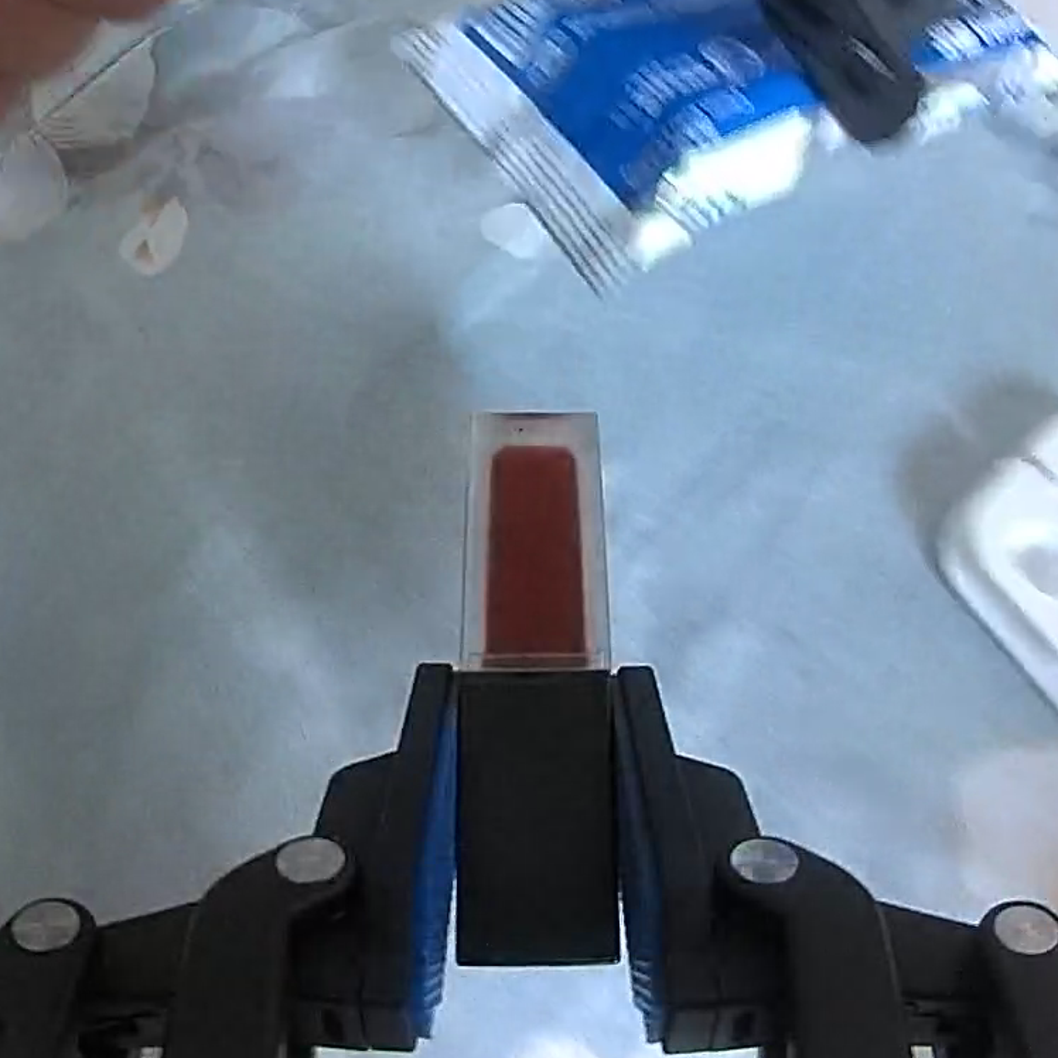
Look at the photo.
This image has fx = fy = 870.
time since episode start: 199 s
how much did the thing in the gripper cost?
can't tell from the photo
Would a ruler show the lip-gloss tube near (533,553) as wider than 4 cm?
No
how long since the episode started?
199 s
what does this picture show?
A two-jaw gripper holding a black and clear tube with red contents above a pale surface, with a blue and silver packet nearby.
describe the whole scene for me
A black gripper with blue pads is holding a small container with a black base and a clear top showing dark red inside. Below it is a pale blue-grey surface with a floral pattern at the upper left. A shiny blue and silver packet and a dark object are at the top, and part of a white object is at the right edge.
